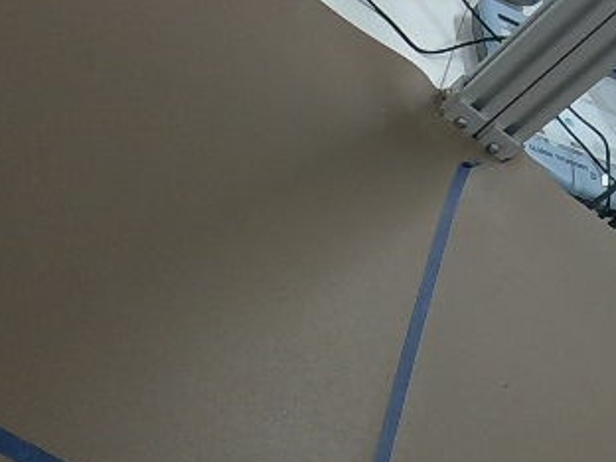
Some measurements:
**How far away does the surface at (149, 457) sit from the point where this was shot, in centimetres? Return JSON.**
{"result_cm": 42.9}

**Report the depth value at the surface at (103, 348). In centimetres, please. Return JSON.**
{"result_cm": 44.6}

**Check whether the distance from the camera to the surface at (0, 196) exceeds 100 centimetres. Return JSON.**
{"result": false}

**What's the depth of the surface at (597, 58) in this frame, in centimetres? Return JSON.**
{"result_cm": 60.7}

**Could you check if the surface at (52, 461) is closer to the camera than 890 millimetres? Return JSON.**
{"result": true}

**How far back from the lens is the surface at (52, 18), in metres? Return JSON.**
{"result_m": 0.532}

